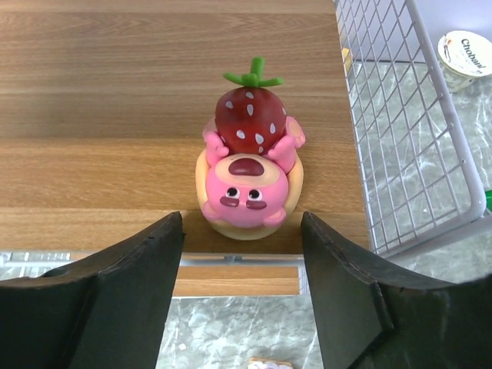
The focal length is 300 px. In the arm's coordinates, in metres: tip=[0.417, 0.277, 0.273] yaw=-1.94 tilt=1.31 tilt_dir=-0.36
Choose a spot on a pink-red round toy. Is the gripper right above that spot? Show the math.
Pink-red round toy: pixel (250, 172)
Where the gripper would land: (241, 220)
Offset right in the picture ≈ 0.006 m
Offset up in the picture ≈ 0.011 m
Picture right, in the arm's axes = (cos(yaw), sin(yaw)) = (cos(-1.94), sin(-1.94)) = (-0.361, -0.933)
Picture up, in the arm's axes = (-sin(yaw), cos(yaw)) = (0.933, -0.361)
Move = offset right * picture right + offset up * picture up = 0.006 * (-0.361, -0.933) + 0.011 * (0.933, -0.361) = (0.008, -0.010) m
Goal = tip + move = (0.417, 0.277) + (0.008, -0.010) = (0.425, 0.267) m
Distance to move = sqrt(0.008^2 + (-0.010)^2) = 0.013 m
Lined up (within 0.02 m)? 0.013 < 0.02, so yes
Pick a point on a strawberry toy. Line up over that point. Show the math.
Strawberry toy: pixel (250, 111)
Where the gripper would land: (241, 220)
Offset right in the picture ≈ 0.006 m
Offset up in the picture ≈ 0.029 m
Picture right, in the arm's axes = (cos(yaw), sin(yaw)) = (cos(-1.94), sin(-1.94)) = (-0.361, -0.933)
Picture up, in the arm's axes = (-sin(yaw), cos(yaw)) = (0.933, -0.361)
Move = offset right * picture right + offset up * picture up = 0.006 * (-0.361, -0.933) + 0.029 * (0.933, -0.361) = (0.025, -0.016) m
Goal = tip + move = (0.417, 0.277) + (0.025, -0.016) = (0.442, 0.261) m
Distance to move = sqrt(0.025^2 + (-0.016)^2) = 0.030 m
Lined up before the move (within 0.02 m)? 0.030 >= 0.02, so no
